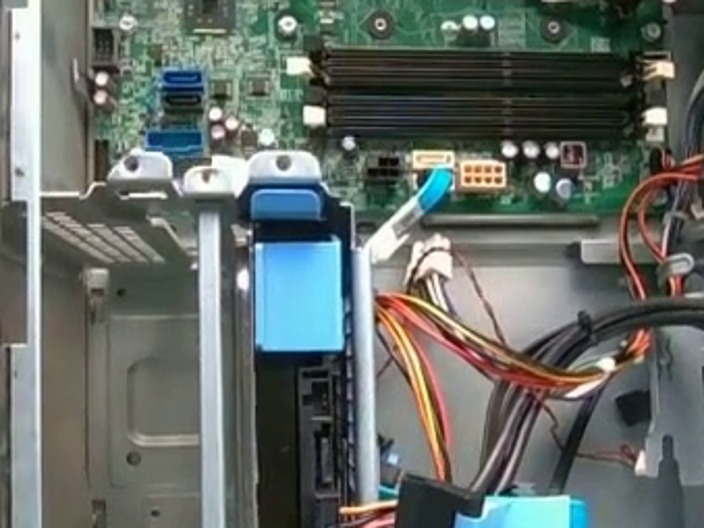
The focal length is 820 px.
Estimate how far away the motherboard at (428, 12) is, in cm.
35.3
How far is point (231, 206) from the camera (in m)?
0.203
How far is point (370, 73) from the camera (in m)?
0.342
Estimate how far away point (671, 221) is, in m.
0.340
